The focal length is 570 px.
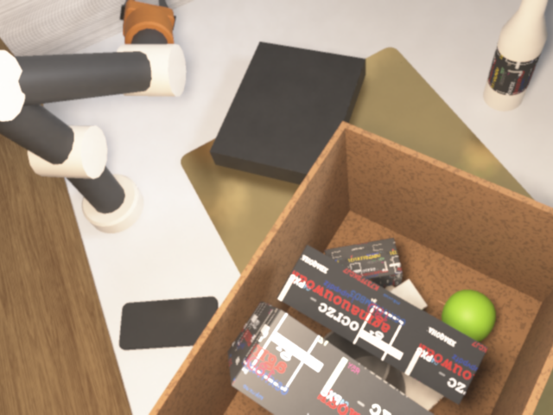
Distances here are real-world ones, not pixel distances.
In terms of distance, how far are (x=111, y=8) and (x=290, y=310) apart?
66.3 cm

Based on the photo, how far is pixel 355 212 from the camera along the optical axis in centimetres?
85.6

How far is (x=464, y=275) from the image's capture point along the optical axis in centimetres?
79.4

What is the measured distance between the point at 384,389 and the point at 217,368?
0.299 metres

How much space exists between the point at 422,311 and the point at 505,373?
0.245 m

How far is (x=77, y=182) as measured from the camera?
797mm

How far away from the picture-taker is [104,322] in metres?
1.626

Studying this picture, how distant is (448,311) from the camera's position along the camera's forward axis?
2.363ft

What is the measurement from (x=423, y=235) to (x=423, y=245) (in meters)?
0.030

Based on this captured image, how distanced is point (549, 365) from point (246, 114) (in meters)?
0.576

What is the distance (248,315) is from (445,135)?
44.9 centimetres

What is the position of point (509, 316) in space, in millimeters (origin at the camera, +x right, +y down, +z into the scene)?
(306, 144, 761)

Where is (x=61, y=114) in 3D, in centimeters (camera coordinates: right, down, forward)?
(-39.4, -17.0, 103.6)

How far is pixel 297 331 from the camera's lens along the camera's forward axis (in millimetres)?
392

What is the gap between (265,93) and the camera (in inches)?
36.85

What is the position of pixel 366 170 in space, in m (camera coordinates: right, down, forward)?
(0.115, -0.047, 0.729)

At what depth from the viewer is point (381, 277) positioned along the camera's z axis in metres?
0.700

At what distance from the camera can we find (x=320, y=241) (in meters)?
0.794
